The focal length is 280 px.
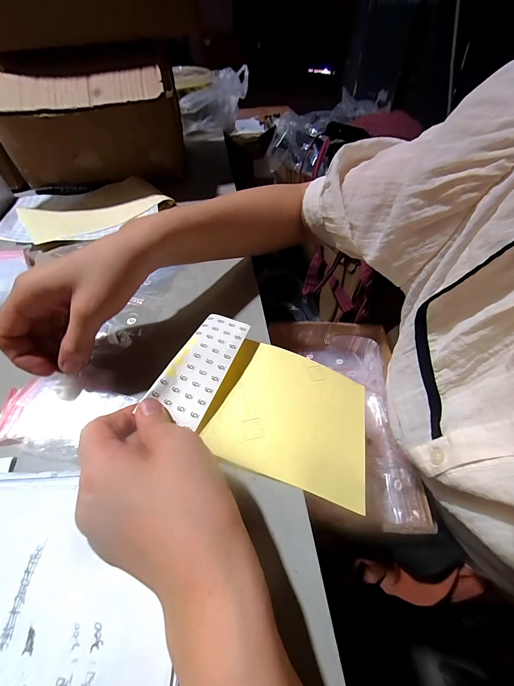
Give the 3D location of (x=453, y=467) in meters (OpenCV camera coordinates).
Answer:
(0.146, 0.092, 0.206)

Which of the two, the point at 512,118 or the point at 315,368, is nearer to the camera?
the point at 512,118

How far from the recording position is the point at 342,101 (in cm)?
77.5

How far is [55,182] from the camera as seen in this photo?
52.5 cm

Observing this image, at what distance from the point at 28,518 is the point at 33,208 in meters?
0.482

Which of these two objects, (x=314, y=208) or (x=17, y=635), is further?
(x=314, y=208)

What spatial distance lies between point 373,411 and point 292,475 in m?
0.205

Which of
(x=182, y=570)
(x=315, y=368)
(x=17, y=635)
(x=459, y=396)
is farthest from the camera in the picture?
(x=315, y=368)

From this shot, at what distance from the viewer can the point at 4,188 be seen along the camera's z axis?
0.491 m

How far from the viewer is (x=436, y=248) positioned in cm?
22.4

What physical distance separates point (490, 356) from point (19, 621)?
0.350 m

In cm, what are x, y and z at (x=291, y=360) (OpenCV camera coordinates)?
(3.6, 1.8, 28.6)

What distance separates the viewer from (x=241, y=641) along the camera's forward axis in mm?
115

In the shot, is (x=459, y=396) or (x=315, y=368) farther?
(x=315, y=368)

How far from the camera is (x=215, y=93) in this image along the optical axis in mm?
719

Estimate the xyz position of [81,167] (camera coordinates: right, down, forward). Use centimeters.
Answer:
(-33.3, -33.3, 51.8)

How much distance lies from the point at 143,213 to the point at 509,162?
0.472 metres

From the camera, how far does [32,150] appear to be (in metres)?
0.470

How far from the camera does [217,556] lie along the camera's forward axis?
0.426 ft

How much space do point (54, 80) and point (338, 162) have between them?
416mm

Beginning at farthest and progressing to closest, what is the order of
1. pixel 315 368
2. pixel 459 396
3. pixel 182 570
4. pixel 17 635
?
pixel 315 368
pixel 459 396
pixel 17 635
pixel 182 570

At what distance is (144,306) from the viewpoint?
0.333 m

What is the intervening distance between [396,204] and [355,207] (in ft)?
0.190
